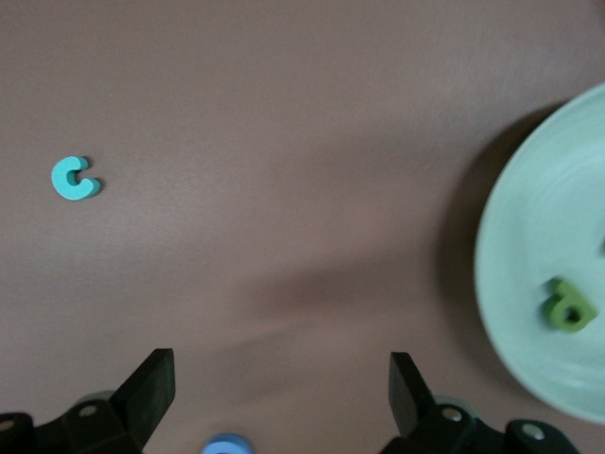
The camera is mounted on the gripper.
1. Estimate the distance from the camera to pixel 553,99. Tell me briefly.
22 cm from the camera.
2. Has pixel 375,342 got more than 36 cm of space between it and the camera? Answer yes or no.
no
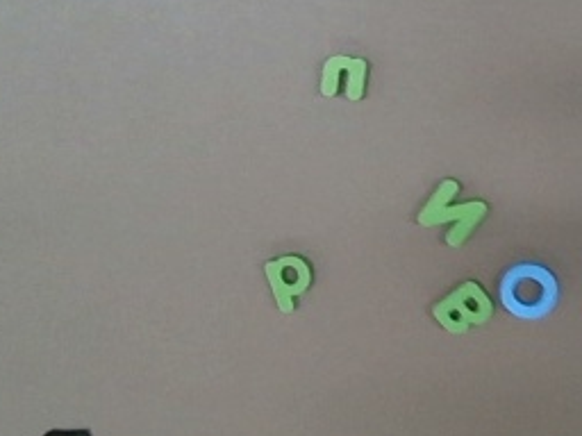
3. Estimate the distance from the camera to pixel 128,339. Tell me briefly.
56 cm from the camera.
4. Has pixel 474,407 got more than 30 cm of space between it and the camera? Answer yes or no.
yes
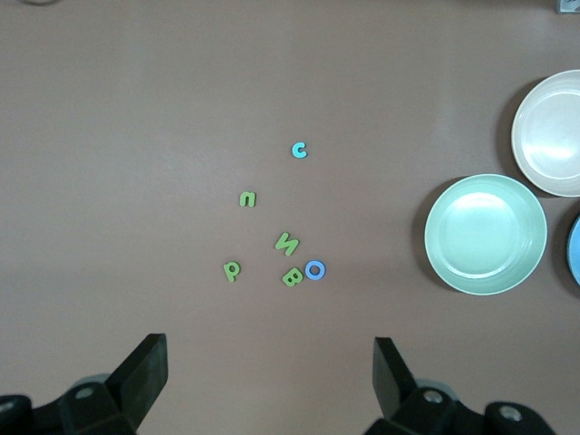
5. Estimate the distance from the camera to pixel 221,392. Tell me briefly.
62 cm from the camera.
6. Has pixel 106,339 got more than 92 cm of space between it and the camera? Answer yes or no.
no
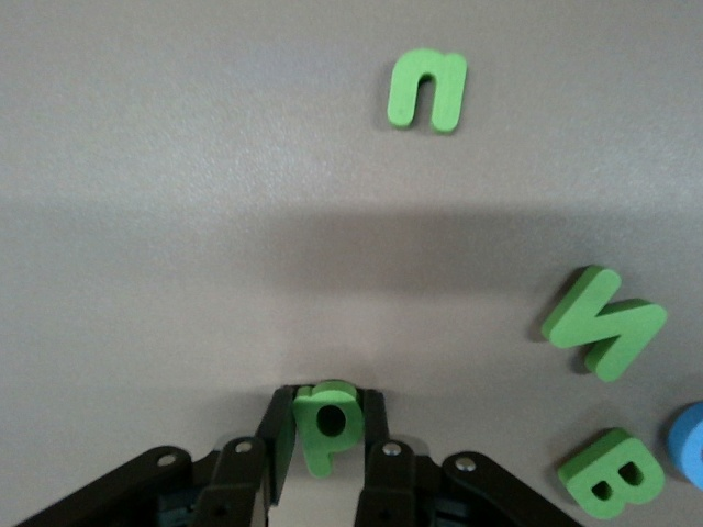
7. Estimate the distance from the camera to pixel 432,402. Tell me briefly.
16 cm from the camera.
8. Has pixel 200,342 got more than 9 cm of space between it and the camera? Answer yes or no.
yes
